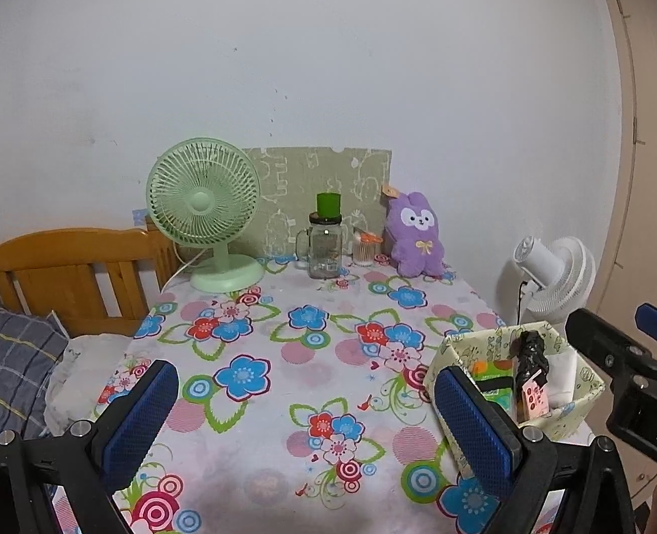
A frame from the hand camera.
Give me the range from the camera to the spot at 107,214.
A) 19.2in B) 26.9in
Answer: B
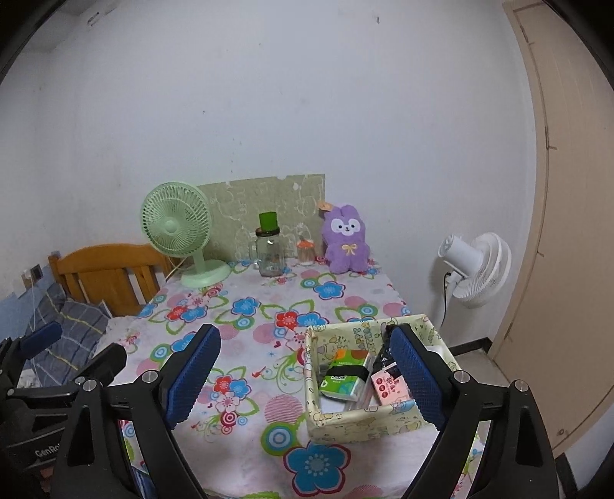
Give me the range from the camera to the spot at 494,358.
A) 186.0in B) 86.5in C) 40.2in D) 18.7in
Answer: C
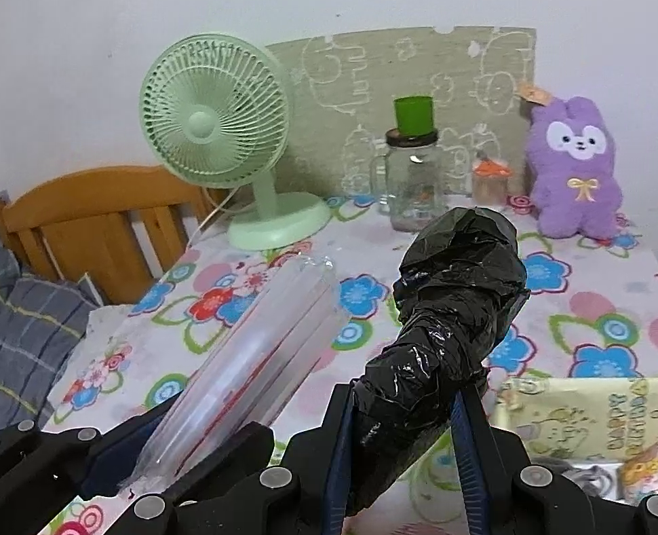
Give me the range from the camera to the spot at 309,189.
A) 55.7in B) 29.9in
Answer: B
